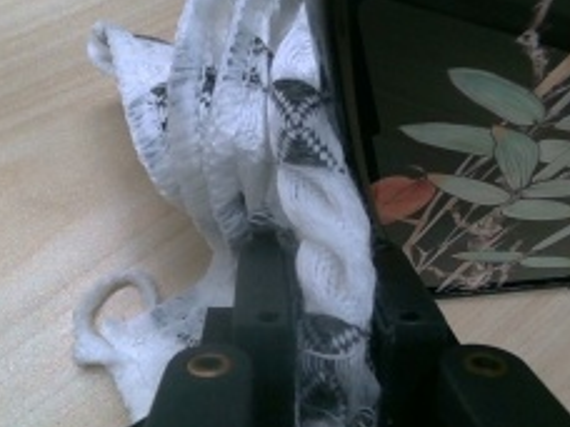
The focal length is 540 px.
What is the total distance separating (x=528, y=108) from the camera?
8.3 centimetres

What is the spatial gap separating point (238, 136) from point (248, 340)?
0.03 metres

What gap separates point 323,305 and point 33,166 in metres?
0.09

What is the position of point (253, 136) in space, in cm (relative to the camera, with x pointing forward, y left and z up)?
(8.7, 0.5, 1.2)

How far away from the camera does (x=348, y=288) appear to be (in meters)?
0.08

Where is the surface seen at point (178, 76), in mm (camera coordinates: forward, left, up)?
(87, 17, 22)

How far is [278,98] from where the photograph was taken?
86 mm

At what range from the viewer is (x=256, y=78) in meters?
0.09

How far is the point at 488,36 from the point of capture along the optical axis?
8.8 centimetres

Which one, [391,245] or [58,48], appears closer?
[391,245]

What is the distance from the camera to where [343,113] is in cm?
8.2

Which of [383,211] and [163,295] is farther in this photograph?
[163,295]

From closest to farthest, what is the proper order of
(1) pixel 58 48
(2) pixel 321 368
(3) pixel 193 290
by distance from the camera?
(2) pixel 321 368 → (3) pixel 193 290 → (1) pixel 58 48

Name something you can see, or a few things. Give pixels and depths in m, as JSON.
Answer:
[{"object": "cloth", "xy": [261, 133], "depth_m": 0.087}]

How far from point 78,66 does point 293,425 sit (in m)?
0.12

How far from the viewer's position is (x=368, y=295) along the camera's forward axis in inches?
3.24

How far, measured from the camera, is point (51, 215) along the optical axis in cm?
12.9

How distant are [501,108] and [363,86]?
0.02 m
